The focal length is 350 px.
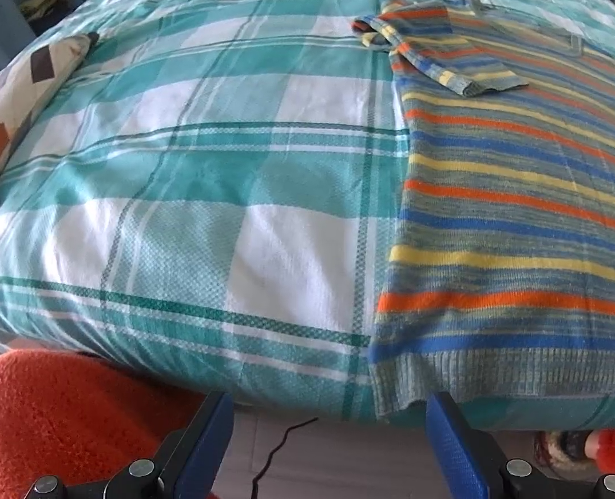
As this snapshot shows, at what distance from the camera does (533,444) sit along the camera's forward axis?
0.486 metres

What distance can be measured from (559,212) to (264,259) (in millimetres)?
207

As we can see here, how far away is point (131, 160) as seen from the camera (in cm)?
28.9

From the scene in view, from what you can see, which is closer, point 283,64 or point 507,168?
point 507,168

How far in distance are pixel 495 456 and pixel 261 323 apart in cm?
14.8

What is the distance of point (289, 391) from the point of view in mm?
197

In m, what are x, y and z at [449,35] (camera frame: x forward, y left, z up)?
(0.341, -0.160, 0.264)

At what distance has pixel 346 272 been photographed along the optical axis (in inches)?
7.96

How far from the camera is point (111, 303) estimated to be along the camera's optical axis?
0.211m

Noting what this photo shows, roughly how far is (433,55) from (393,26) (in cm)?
5.5

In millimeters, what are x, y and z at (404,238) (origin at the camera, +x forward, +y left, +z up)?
(203, -57, 7)

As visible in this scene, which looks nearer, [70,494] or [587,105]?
[70,494]

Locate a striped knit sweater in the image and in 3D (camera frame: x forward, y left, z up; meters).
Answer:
[549, 200], at (0.212, -0.173, 0.043)

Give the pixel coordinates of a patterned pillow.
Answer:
(18, 92)

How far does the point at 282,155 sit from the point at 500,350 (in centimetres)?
20.2

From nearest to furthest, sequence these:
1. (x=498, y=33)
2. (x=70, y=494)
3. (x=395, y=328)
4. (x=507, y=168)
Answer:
(x=70, y=494) < (x=395, y=328) < (x=507, y=168) < (x=498, y=33)

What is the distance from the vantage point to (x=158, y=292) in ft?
0.683

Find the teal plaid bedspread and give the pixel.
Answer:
[195,167]

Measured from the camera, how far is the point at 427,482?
1.653 feet

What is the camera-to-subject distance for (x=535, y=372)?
0.160 metres
